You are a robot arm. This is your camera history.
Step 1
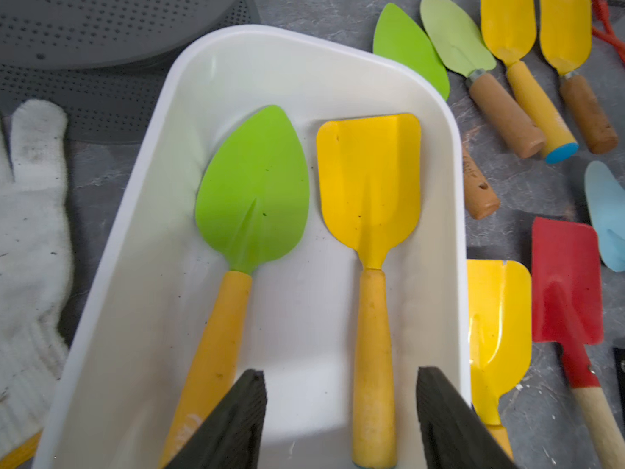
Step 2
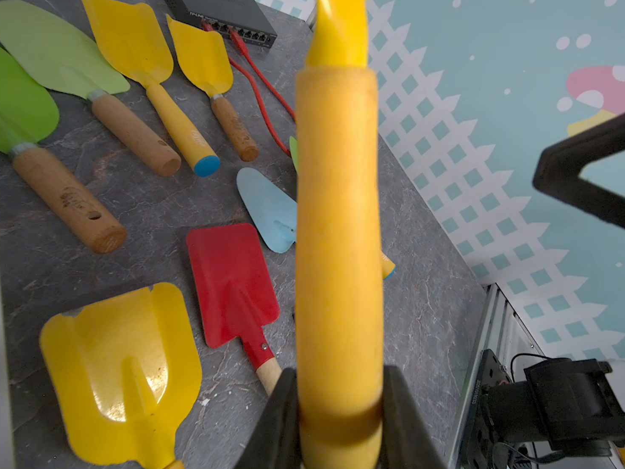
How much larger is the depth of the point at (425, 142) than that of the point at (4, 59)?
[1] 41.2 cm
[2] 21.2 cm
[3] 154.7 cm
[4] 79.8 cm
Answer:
1
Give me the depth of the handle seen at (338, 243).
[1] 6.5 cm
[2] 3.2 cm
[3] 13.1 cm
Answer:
1
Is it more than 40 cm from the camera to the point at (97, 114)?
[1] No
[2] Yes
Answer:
1
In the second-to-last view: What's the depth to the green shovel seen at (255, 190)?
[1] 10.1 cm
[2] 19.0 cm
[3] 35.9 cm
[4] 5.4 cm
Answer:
2
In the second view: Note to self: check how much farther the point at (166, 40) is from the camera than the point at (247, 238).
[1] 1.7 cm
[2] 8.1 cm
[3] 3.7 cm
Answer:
2
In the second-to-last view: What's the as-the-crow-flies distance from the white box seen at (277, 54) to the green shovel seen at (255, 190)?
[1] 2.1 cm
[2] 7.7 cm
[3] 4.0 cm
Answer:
2
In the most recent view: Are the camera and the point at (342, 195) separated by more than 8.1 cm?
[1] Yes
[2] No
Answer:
2
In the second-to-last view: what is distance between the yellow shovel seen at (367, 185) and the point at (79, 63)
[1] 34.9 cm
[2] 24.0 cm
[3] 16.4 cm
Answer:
3
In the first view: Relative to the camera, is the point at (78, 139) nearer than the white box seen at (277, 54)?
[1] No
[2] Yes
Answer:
1
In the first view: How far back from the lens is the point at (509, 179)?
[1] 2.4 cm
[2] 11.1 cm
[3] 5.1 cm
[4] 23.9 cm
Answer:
4
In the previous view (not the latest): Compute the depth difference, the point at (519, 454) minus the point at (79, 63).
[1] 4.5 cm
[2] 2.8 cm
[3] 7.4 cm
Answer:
1
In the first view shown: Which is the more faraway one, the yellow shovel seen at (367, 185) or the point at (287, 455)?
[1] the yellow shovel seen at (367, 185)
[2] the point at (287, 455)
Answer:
1
